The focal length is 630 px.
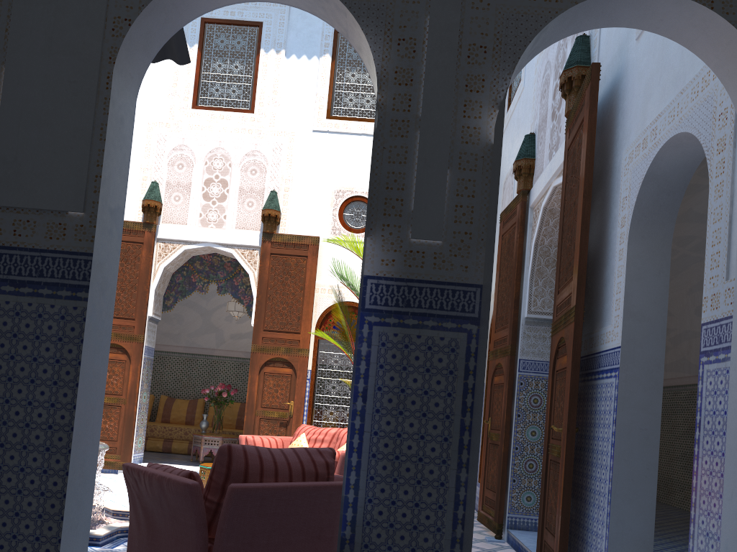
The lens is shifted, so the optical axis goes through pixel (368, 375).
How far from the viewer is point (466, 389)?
1.63 m

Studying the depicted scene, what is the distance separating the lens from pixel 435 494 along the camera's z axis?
1.62 meters

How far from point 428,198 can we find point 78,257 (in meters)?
0.94

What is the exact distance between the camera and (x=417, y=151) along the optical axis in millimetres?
1669

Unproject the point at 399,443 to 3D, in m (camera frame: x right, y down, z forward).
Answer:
(0.08, 0.17, 1.63)

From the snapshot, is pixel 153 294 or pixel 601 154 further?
pixel 153 294

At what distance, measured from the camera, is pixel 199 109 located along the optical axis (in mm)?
6455

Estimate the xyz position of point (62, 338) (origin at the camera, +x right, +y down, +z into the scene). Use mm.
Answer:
(-805, -96, 1658)

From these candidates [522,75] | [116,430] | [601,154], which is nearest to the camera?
[601,154]

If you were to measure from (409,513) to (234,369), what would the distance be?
23.9 ft

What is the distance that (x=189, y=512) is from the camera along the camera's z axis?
2.22 metres

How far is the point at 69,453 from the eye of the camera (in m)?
1.64

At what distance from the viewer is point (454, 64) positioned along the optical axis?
1674 mm

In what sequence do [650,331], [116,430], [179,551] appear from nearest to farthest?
[179,551], [650,331], [116,430]

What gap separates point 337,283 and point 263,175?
1349mm

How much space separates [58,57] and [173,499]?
1.44 meters

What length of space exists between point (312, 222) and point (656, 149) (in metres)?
4.37

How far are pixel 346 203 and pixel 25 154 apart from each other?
4.89 meters

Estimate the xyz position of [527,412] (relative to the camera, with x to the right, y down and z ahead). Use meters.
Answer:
(1.13, 0.27, 4.46)

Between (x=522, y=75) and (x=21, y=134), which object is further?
(x=522, y=75)

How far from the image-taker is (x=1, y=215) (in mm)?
1680

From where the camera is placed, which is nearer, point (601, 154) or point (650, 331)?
point (650, 331)

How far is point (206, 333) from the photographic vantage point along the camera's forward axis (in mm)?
8655
